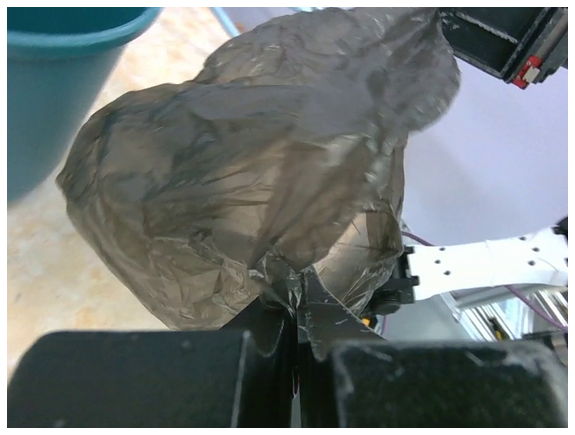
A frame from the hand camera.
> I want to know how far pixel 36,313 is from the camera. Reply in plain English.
Pixel 36,313 has a depth from the camera of 14.5 inches.
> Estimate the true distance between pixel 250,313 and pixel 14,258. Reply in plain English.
Taking depth into account, pixel 250,313 and pixel 14,258 are 15.1 inches apart.
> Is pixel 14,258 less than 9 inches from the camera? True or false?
false
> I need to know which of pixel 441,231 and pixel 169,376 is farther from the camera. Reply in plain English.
When pixel 441,231 and pixel 169,376 are compared by camera distance, the farther is pixel 441,231.
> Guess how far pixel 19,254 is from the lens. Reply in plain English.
The camera's distance to pixel 19,254 comes out to 14.9 inches.
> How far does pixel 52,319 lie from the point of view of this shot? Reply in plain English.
Pixel 52,319 has a depth from the camera of 14.7 inches.
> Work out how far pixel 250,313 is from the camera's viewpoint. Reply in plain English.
The distance from the camera to pixel 250,313 is 3.6 inches.
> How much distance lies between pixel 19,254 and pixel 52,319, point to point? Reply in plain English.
In the real scene, pixel 19,254 and pixel 52,319 are separated by 2.9 inches, point to point.
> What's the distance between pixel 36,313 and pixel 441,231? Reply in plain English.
The distance separating pixel 36,313 and pixel 441,231 is roughly 29.3 inches.
